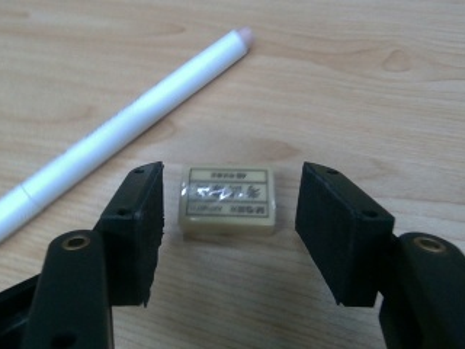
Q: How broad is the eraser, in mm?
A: approx. 32 millimetres
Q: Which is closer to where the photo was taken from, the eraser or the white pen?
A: the eraser
